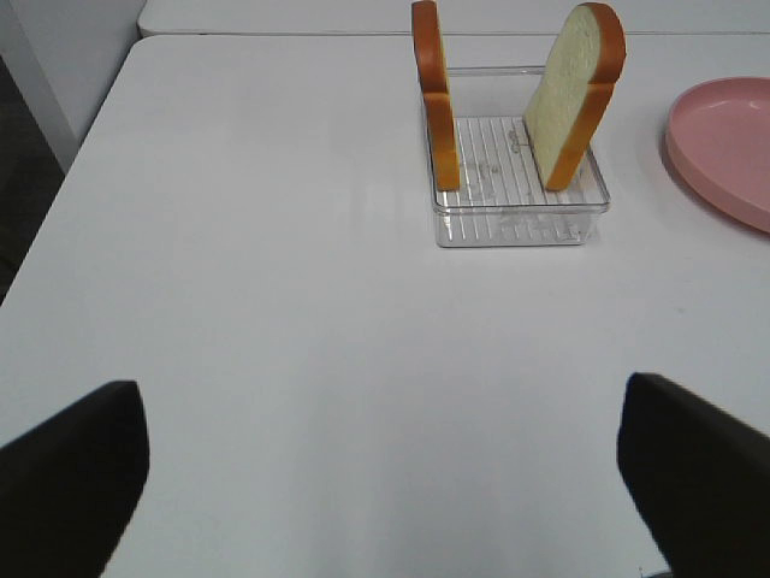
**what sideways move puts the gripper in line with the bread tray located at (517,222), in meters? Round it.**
0.11 to the right

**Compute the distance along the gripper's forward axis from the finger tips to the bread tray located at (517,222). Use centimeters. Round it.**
33

